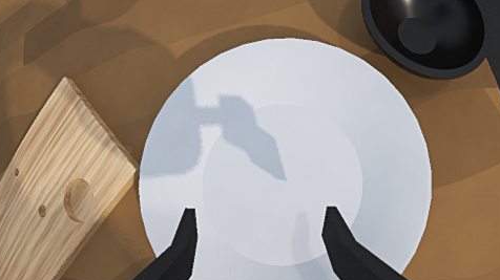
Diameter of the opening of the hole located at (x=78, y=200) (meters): 0.03
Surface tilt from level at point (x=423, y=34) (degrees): 0
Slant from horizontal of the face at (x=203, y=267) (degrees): 23
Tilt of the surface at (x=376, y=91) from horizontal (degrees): 23
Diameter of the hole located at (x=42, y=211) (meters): 0.01
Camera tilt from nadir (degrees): 16
